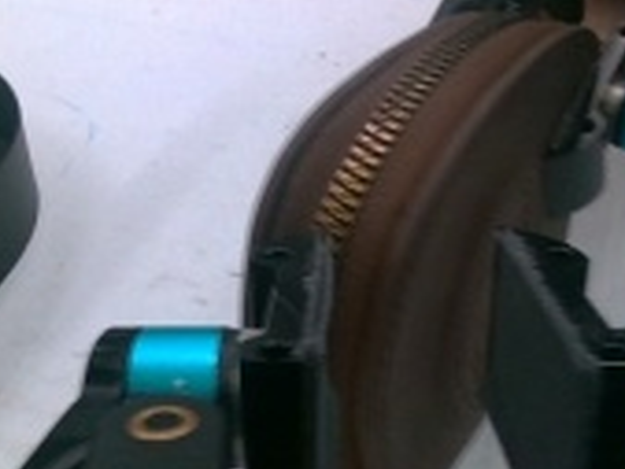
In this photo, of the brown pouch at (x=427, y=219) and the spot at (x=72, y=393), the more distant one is the spot at (x=72, y=393).
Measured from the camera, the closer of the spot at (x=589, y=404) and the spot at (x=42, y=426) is the spot at (x=589, y=404).
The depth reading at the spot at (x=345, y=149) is fourteen centimetres.
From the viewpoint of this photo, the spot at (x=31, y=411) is twenty centimetres away.
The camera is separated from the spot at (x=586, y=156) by seventeen centimetres.
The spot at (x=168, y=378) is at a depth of nine centimetres.
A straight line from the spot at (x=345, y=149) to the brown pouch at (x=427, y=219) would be two centimetres long.
